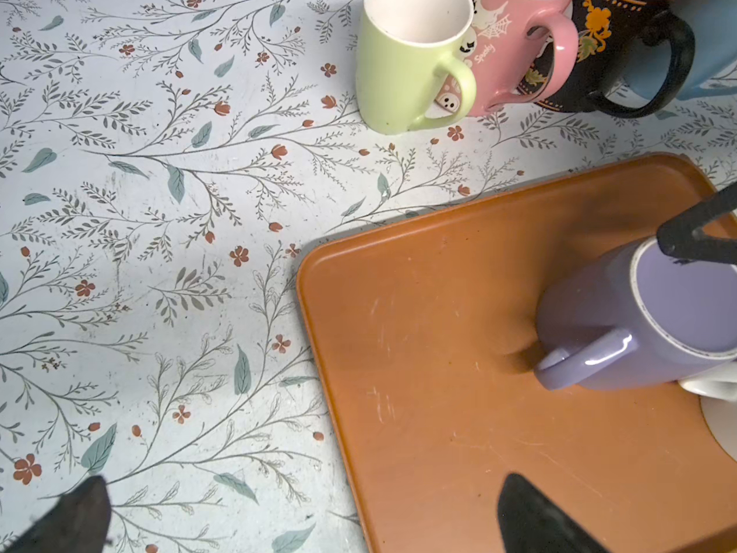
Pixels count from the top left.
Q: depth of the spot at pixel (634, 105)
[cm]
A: 44.6 cm
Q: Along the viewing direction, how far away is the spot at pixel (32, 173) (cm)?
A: 31.0 cm
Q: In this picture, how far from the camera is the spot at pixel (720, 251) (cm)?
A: 21.9 cm
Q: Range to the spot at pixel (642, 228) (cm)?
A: 38.8 cm
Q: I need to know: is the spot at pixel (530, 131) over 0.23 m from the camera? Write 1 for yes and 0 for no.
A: 1
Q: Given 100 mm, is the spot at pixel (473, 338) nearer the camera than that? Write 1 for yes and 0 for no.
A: 0
